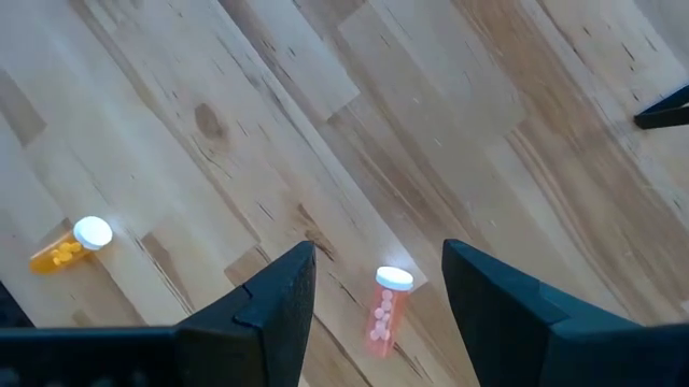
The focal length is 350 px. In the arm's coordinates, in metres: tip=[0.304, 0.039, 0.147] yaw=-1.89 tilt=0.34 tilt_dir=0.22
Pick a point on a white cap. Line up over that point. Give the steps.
White cap: pixel (92, 227)
Going straight down, the gripper lands at: (402, 204)
Gap right in the picture ~ -0.247 m
Gap up in the picture ~ -0.021 m
Picture right, in the arm's axes = (cos(yaw), sin(yaw)) = (cos(-1.89), sin(-1.89)) = (-0.314, -0.949)
Picture up, in the arm's axes = (-sin(yaw), cos(yaw)) = (0.949, -0.314)
Move = gap right * picture right + gap up * picture up = -0.247 * (-0.314, -0.949) + (-0.021) * (0.949, -0.314) = (0.058, 0.241) m
Target = tip + move = (0.304, 0.039) + (0.058, 0.241) = (0.362, 0.280) m
Length of the move = sqrt(0.058**2 + 0.241**2) = 0.248 m
Lined up already (within 0.02 m)? 0.248 >= 0.02, so no
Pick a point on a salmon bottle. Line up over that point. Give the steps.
Salmon bottle: pixel (393, 278)
Going straight down, the gripper lands at: (402, 204)
Gap right in the picture ~ -0.006 m
Gap up in the picture ~ -0.052 m
Picture right, in the arm's axes = (cos(yaw), sin(yaw)) = (cos(-1.89), sin(-1.89)) = (-0.314, -0.949)
Picture up, in the arm's axes = (-sin(yaw), cos(yaw)) = (0.949, -0.314)
Move = gap right * picture right + gap up * picture up = -0.006 * (-0.314, -0.949) + (-0.052) * (0.949, -0.314) = (-0.047, 0.022) m
Target = tip + move = (0.304, 0.039) + (-0.047, 0.022) = (0.257, 0.061) m
Length of the move = sqrt((-0.047)**2 + 0.022**2) = 0.052 m
Lined up already (within 0.02 m)? 0.052 >= 0.02, so no
